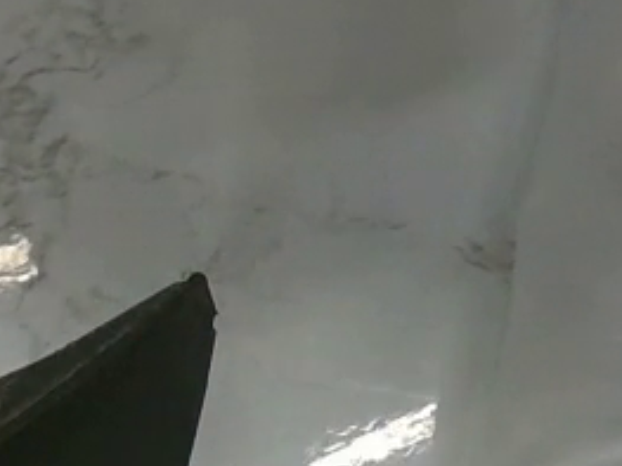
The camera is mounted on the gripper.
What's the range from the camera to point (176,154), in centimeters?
Roughly 15.6 centimeters
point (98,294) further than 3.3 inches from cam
Yep
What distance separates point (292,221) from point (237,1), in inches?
Roughly 1.5 inches
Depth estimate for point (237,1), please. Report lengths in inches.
Roughly 5.8 inches
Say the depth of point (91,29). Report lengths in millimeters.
Roughly 147 millimeters
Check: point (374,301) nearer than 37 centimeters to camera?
Yep
